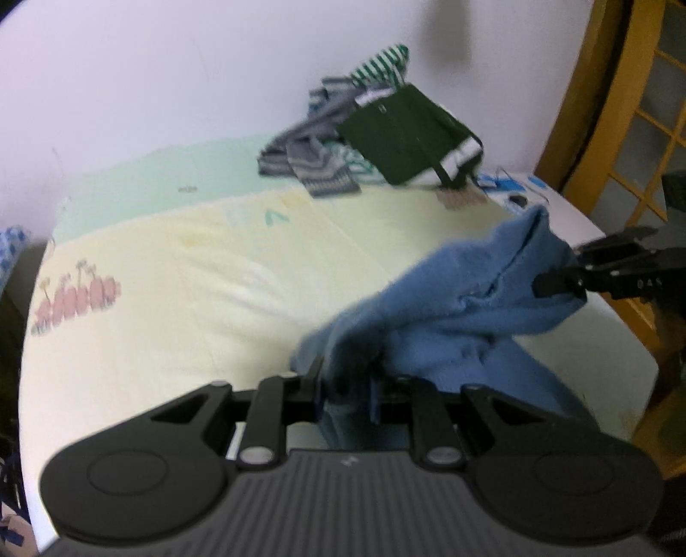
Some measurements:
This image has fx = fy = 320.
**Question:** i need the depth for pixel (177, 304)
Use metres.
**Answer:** Roughly 0.291m.

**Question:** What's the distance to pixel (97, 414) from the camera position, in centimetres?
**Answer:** That's 19.1cm.

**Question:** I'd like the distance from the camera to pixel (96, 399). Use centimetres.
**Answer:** It's about 20.0cm away.

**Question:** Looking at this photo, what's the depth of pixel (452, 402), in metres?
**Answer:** About 0.088m.

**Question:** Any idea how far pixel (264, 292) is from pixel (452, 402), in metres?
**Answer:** Roughly 0.266m in a straight line.

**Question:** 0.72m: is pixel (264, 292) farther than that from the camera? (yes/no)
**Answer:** No.

